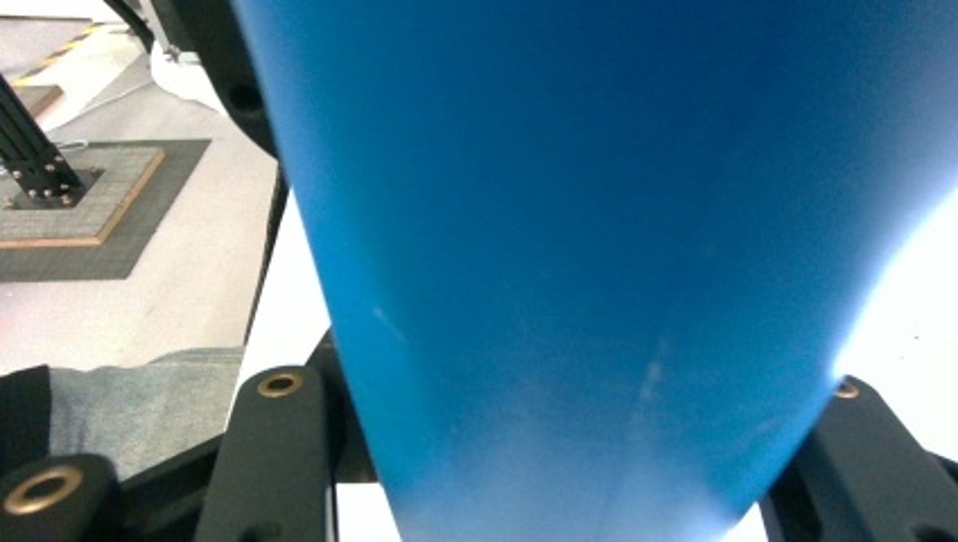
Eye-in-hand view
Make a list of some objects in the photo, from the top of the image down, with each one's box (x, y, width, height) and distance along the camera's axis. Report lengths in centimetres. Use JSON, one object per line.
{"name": "gray mat", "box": [0, 140, 210, 142], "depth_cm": 115.4}
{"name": "gray fabric", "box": [50, 348, 192, 131], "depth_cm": 30.4}

